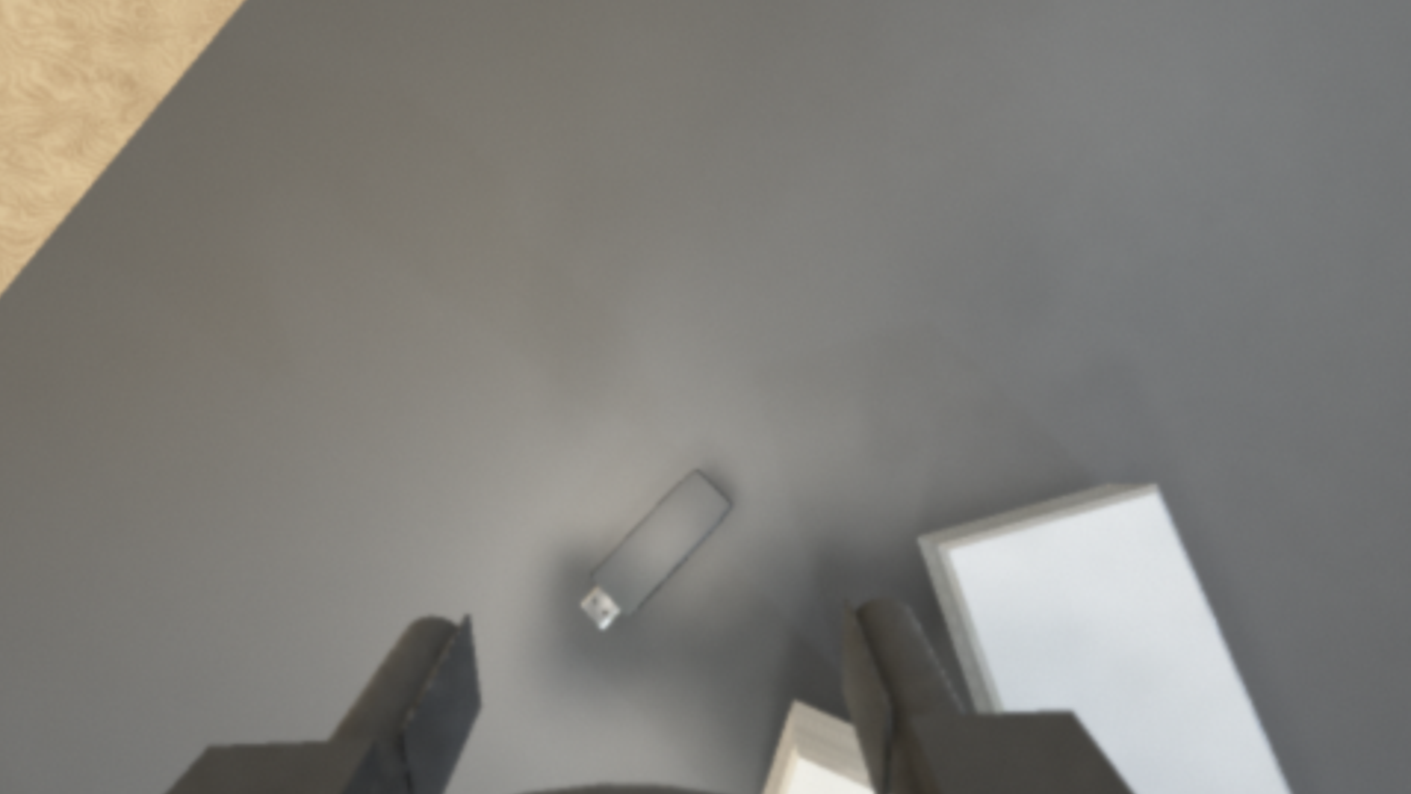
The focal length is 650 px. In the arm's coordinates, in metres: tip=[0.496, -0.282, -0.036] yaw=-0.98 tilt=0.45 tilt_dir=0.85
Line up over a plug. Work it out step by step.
Plug: pixel (656, 547)
Spot straight below the gripper: (691, 612)
Offset right in the picture ≈ -0.006 m
Offset up in the picture ≈ 0.016 m
Picture right, in the arm's axes = (cos(yaw), sin(yaw)) = (cos(-0.98), sin(-0.98)) = (0.557, -0.830)
Picture up, in the arm's axes = (-sin(yaw), cos(yaw)) = (0.830, 0.557)
Move = offset right × picture right + offset up × picture up = -0.006 × (0.557, -0.830) + 0.016 × (0.830, 0.557) = (0.010, 0.014) m
Goal = tip + move = (0.496, -0.282) + (0.010, 0.014) = (0.506, -0.268) m
Distance to move = √(0.010² + 0.014²) = 0.017 m
Lined up already (within 0.02 m)? 0.017 < 0.02, so yes
